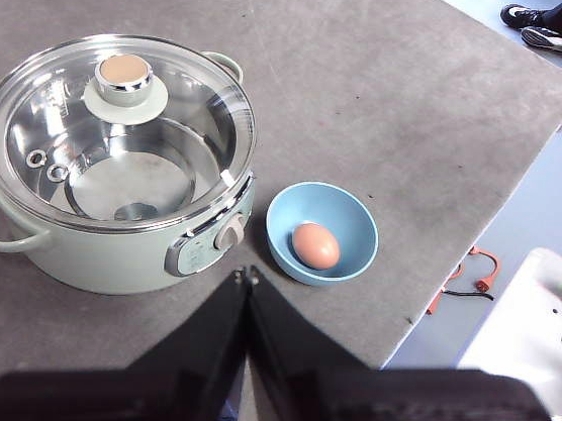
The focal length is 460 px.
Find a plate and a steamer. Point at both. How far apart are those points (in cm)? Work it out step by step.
Plate: pixel (352, 223), depth: about 51.2 cm
Steamer: pixel (108, 249), depth: about 37.1 cm
Difference across the image: about 22.9 cm
Depth difference = 51.2 - 37.1 = 14.1 cm
Distance = sqrt(difference across the image^2 + depth difference^2) = sqrt(22.9^2 + 14.1^2) = 26.9 cm
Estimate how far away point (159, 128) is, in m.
0.508
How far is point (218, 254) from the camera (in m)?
0.440
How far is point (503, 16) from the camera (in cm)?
234.8
